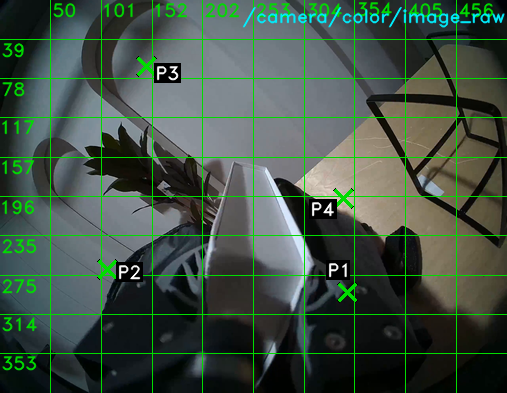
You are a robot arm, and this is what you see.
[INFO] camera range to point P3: 1286 millimeters
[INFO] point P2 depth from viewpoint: 1878 millimeters
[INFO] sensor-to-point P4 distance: 308 millimeters
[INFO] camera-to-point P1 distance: 70 millimeters
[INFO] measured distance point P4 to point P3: 1676 millimeters
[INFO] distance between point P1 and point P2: 2523 millimeters
